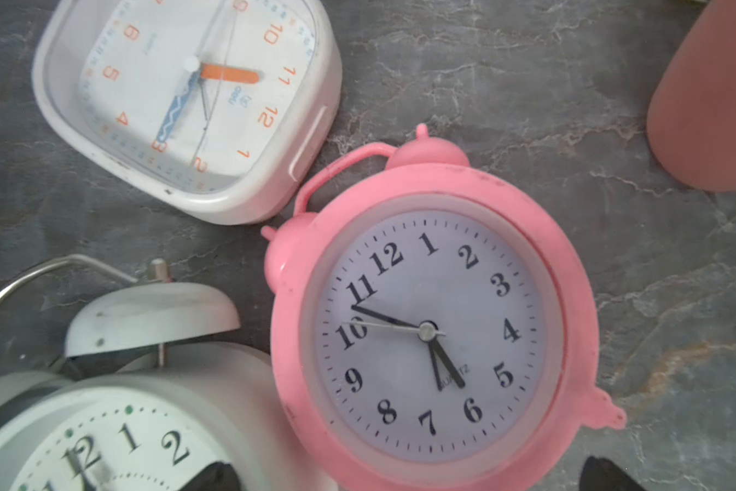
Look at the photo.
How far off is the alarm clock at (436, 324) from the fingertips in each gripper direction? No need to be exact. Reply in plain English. Move the gripper 1 centimetre right, 2 centimetres up and 4 centimetres forward.
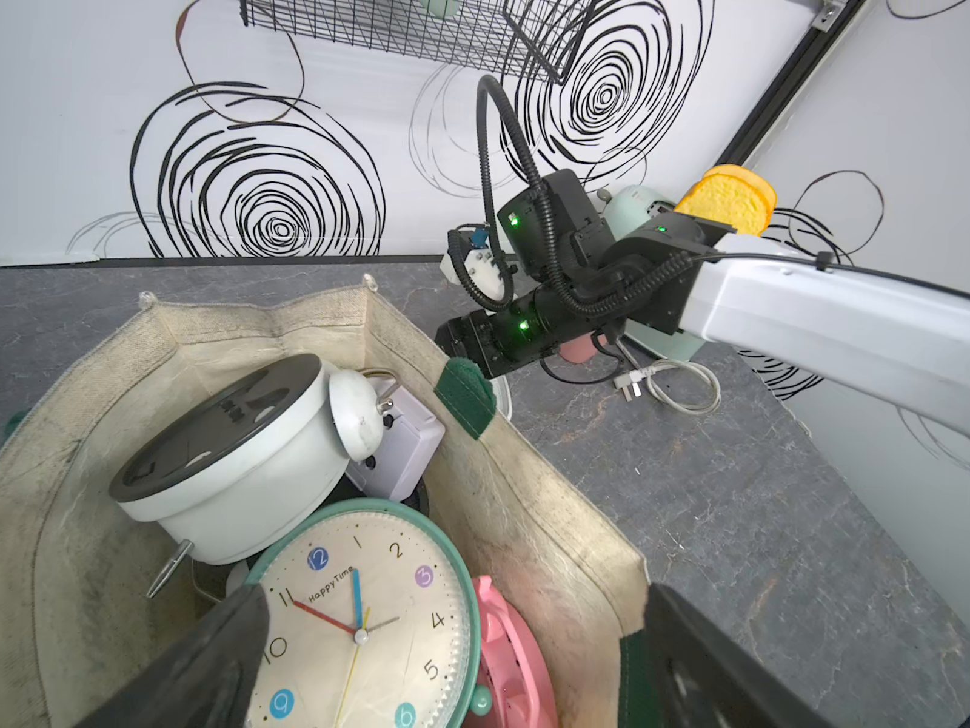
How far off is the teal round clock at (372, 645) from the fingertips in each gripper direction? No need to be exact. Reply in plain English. Move the gripper 4 centimetres left, 12 centimetres down and 6 centimetres forward.
